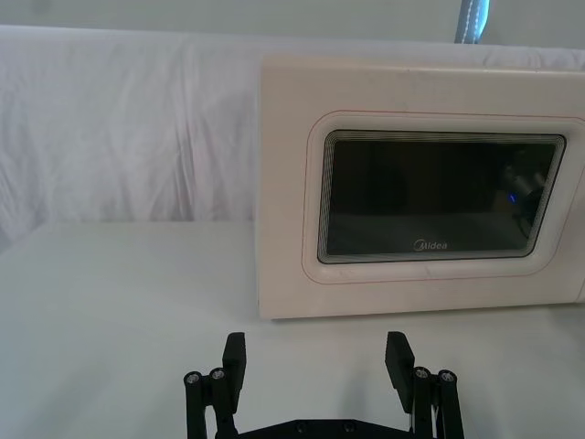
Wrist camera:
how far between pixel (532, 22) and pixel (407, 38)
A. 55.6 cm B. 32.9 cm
B
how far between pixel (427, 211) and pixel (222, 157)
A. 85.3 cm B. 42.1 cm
B
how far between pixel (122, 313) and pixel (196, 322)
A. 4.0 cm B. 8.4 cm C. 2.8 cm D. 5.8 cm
B
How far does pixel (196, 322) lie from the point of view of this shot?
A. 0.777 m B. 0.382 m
B
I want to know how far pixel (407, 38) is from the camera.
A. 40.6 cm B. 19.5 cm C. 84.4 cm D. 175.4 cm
C
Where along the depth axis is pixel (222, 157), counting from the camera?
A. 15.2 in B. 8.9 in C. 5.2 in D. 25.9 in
D
